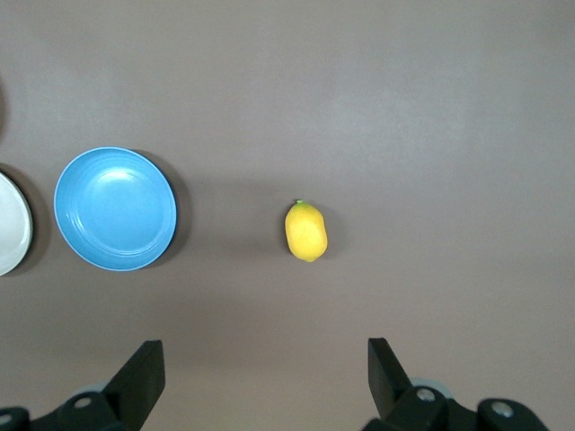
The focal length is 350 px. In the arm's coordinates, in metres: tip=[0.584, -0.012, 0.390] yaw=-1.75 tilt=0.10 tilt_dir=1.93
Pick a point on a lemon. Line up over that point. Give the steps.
Lemon: at (306, 233)
Spot straight below the gripper: (299, 219)
Error right in the picture ≈ 0.010 m
Error up in the picture ≈ -0.020 m
Picture right, in the arm's axes = (cos(yaw), sin(yaw)) = (cos(-1.75), sin(-1.75)) = (-0.178, -0.984)
Picture up, in the arm's axes = (-sin(yaw), cos(yaw)) = (0.984, -0.178)
Move = error right * picture right + error up * picture up = 0.010 * (-0.178, -0.984) + (-0.020) * (0.984, -0.178) = (-0.021, -0.006) m
Target = tip + move = (0.584, -0.012) + (-0.021, -0.006) = (0.563, -0.018) m
Length of the move = sqrt((-0.021)^2 + (-0.006)^2) = 0.022 m
Lined up already (within 0.02 m)? 0.022 >= 0.02, so no
